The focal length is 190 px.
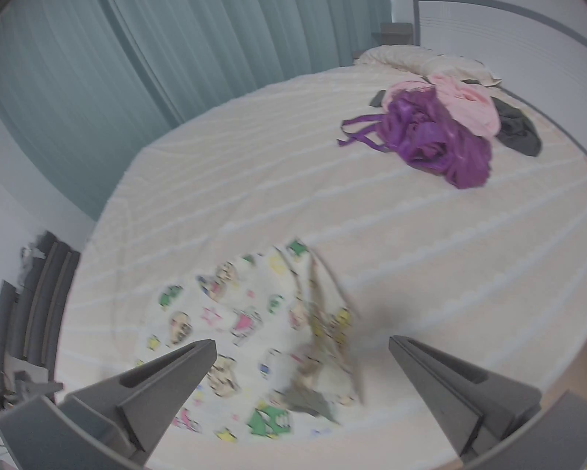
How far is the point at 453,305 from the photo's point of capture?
17.1cm

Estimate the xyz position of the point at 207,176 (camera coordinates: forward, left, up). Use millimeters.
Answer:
(475, 230, 157)

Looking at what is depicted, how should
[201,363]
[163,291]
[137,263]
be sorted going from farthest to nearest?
1. [137,263]
2. [163,291]
3. [201,363]

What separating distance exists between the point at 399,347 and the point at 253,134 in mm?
619

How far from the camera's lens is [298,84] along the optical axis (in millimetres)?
792

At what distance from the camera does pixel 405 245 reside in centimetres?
23.1

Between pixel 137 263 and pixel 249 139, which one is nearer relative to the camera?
pixel 137 263

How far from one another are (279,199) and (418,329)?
0.29 meters

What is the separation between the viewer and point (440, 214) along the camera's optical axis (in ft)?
0.79

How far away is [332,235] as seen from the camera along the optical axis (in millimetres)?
269

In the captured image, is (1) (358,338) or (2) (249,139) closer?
(1) (358,338)

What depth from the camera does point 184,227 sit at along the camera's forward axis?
380 mm

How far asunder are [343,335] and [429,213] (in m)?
0.21

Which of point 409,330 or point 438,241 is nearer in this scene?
point 409,330

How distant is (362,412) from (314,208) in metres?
0.28

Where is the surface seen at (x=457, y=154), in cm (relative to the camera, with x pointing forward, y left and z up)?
(23.7, -26.3, 13.5)

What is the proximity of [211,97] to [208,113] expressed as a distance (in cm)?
35.4

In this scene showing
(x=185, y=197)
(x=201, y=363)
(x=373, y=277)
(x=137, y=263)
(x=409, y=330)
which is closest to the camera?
(x=201, y=363)

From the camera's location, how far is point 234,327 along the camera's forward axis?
200 millimetres

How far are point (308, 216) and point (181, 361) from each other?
26.0cm

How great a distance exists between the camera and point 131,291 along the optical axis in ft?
1.05

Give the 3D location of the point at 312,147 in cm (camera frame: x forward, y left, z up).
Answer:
(41.2, -4.3, 19.7)

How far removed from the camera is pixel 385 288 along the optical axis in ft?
0.68
